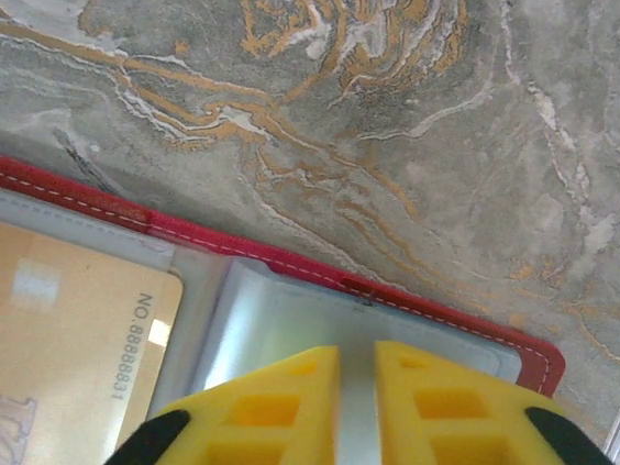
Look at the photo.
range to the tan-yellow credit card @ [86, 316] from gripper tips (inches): 2
